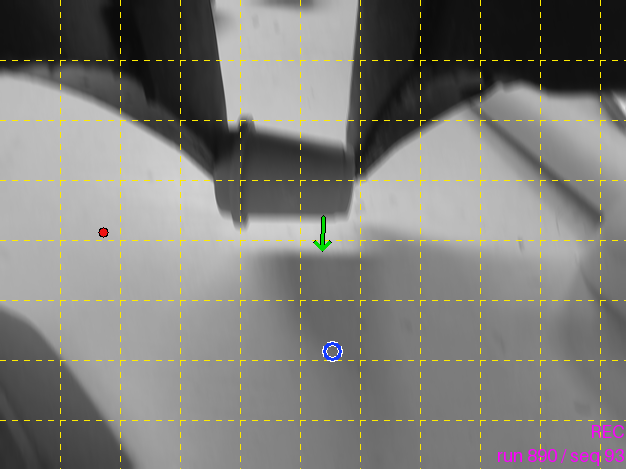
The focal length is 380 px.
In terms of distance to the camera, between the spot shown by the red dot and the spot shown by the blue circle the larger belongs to the spot shown by the red dot.
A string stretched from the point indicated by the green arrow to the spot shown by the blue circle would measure 0.042 metres.
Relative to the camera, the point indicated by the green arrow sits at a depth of 0.160 metres.
